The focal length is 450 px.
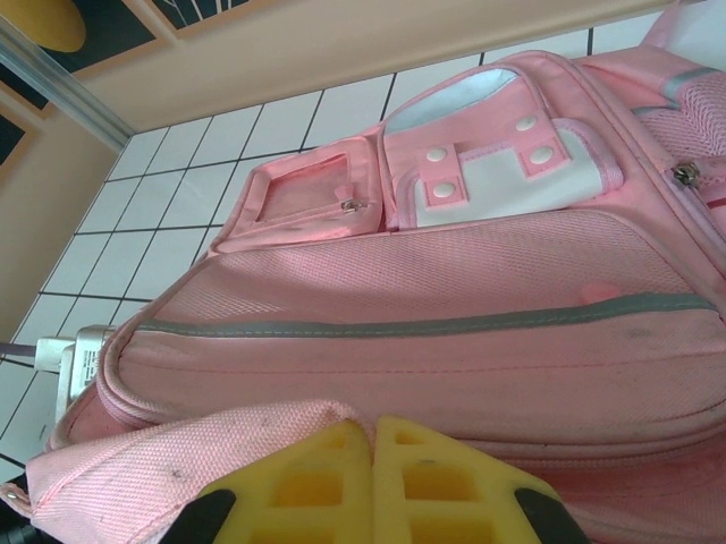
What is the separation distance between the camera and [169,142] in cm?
68.6

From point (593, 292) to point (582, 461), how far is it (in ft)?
0.298

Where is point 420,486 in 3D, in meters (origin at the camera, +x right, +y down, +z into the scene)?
(0.009, 0.033, 0.071)

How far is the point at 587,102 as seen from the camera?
0.924 ft

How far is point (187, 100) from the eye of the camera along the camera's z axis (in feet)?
2.249

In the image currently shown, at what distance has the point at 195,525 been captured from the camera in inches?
2.20

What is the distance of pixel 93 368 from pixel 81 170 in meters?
0.620

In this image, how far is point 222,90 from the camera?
64.7cm

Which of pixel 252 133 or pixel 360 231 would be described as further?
pixel 252 133

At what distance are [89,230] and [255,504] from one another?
73.3 centimetres

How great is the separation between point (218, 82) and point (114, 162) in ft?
0.872

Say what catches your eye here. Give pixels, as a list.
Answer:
- grey strip (431,324)

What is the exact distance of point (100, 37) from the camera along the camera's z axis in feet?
2.027

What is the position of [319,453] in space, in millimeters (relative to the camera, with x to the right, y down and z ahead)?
(-7, 29, 74)

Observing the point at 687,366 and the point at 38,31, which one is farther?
the point at 38,31

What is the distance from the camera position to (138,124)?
29.89 inches

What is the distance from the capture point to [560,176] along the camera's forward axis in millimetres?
252
